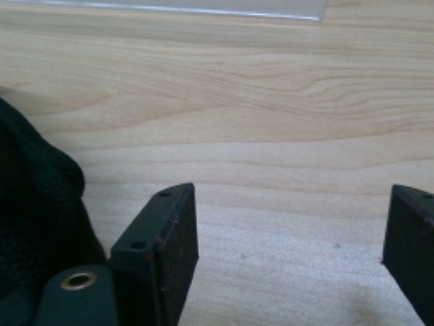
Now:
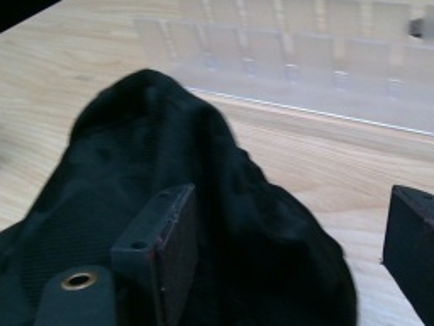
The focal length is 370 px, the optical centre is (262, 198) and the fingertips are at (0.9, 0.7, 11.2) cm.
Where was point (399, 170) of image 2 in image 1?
[216, 62]
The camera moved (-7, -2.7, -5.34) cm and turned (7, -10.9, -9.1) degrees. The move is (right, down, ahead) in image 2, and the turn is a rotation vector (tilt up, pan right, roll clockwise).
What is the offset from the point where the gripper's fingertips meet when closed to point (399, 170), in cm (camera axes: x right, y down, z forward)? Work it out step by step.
Match in image 1: (216, 62)
Lens distortion: small
Without the rotation = (216, 62) rotated by (-7, 10.9, 9.1) degrees = (305, 112)
Disparity in x = 305 - 399 = -94 px
Pixels from centre = 305 - 262 = 43 px
Depth = (focal length * move right - pixels from centre * move ahead) / disparity = (370 * (-7) - 43 * (-5.34)) / (-94) = (-2590 - (-229.62)) / (-94) = -2360.38 / (-94) = 25.1 cm
Right of the camera = (x - centre x) * depth / focal length = (399 - 262) * 25.1 / 370 = 9.3 cm
Down from the camera = (y - centre y) * depth / focal length = (170 - 198) * 25.1 / 370 = -1.9 cm
Offset = (right, down, depth) - fingertips = (9.3, -1.9, 25.1) - (0.9, 0.7, 11.2) = (8.4, -2.6, 13.9) cm
Between the fingers? no
